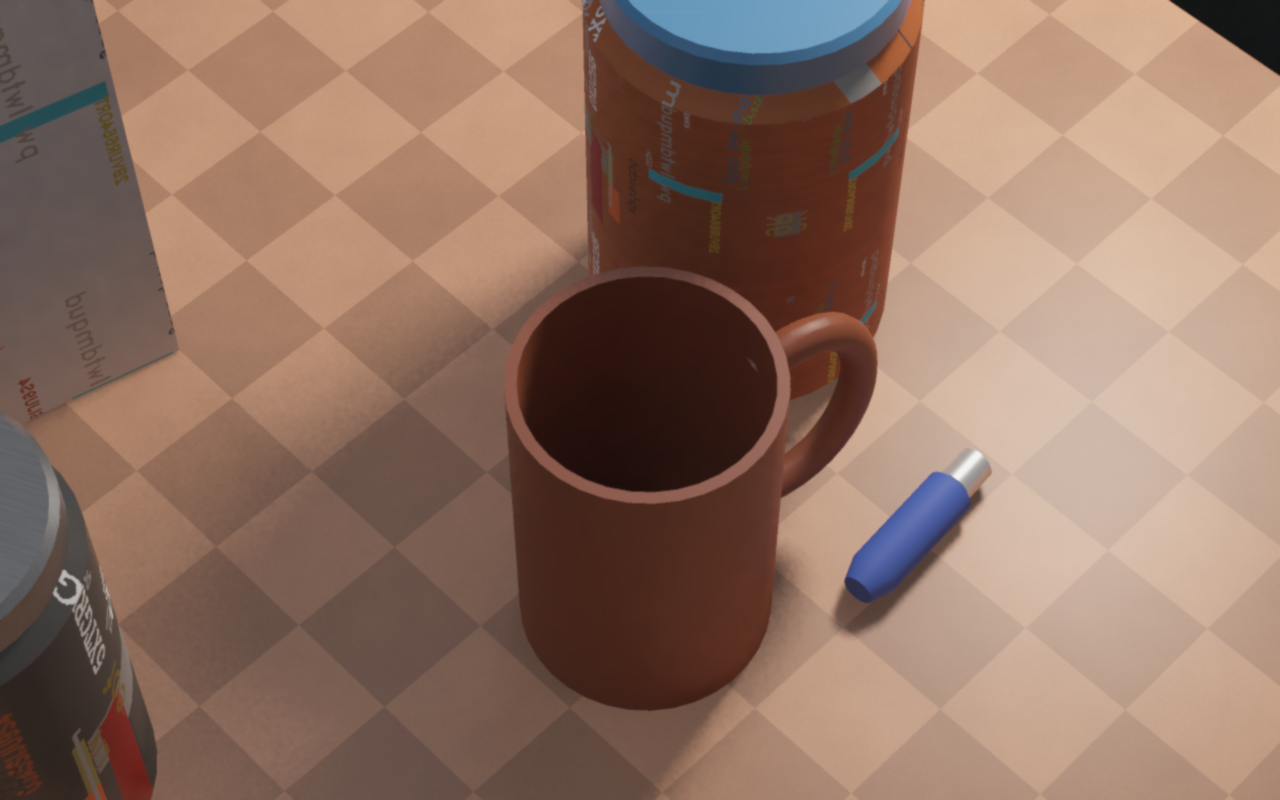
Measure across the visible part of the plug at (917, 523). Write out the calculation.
Physical size ≈ 1.4 cm
Endpoints: (900, 507), (937, 542)
Size in the image = √((937 - 900)² + (542 - 507)²) = 51 px
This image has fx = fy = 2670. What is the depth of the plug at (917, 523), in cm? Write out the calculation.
Depth = focal length · physical size / size in the image = 2670 · 1.4 / 51 = 73.3 cm
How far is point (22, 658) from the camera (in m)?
0.587
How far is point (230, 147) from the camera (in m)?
0.814
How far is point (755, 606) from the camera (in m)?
0.692
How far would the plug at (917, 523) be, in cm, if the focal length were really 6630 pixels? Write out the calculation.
Depth = focal length · physical size / size in the image = 6630 · 1.4 / 51 = 182.0 cm
